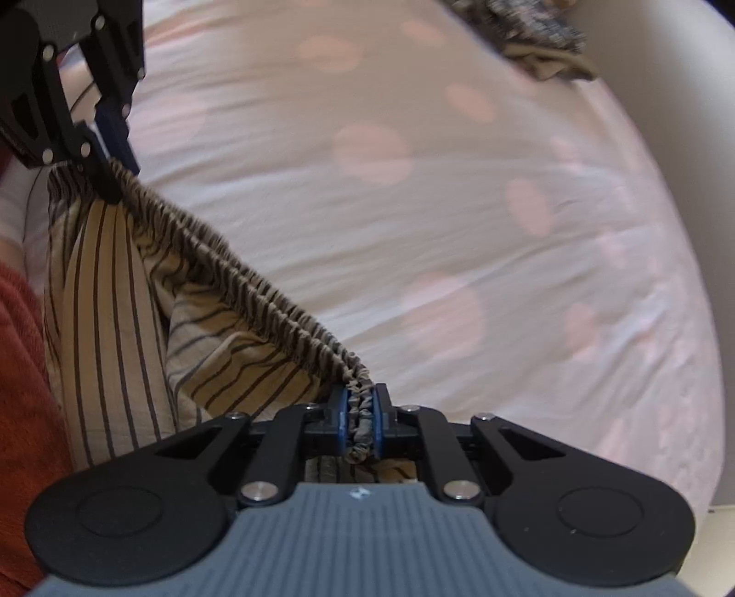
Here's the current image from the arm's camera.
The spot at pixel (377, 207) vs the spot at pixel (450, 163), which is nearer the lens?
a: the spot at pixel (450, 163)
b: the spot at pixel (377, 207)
b
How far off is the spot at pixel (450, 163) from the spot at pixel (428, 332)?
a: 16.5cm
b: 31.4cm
a
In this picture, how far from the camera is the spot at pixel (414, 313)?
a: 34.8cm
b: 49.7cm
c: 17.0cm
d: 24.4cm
d
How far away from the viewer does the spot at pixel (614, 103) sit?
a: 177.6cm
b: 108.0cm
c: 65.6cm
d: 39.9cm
c
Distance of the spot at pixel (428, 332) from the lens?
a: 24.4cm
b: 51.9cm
a
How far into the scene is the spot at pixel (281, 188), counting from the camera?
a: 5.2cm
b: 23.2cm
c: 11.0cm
b
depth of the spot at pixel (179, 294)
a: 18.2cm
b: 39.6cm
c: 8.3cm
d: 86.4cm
a
